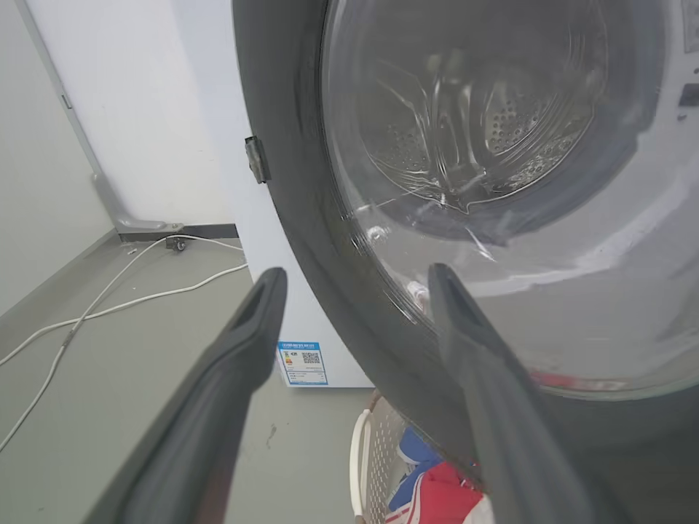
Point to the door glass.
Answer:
(492, 146)

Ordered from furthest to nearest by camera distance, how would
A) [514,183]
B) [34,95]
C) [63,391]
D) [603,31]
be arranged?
[34,95]
[63,391]
[514,183]
[603,31]

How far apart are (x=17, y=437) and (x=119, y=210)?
0.706 meters

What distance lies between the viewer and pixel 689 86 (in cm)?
31.1

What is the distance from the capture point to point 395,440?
493mm

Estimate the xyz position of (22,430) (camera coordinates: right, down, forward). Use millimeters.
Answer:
(-608, 314, 675)

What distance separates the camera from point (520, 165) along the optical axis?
0.407m

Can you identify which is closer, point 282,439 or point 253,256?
point 253,256

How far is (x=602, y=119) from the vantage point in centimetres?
35.9

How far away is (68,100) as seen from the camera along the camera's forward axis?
0.980m

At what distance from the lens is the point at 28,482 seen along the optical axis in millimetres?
590

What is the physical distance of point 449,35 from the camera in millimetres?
338

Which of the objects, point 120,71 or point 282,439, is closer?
point 282,439

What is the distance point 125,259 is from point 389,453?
104.7 centimetres

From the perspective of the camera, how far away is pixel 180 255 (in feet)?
3.758

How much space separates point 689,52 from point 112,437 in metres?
0.960

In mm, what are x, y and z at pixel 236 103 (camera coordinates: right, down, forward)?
(-113, -158, 357)

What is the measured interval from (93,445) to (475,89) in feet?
2.674
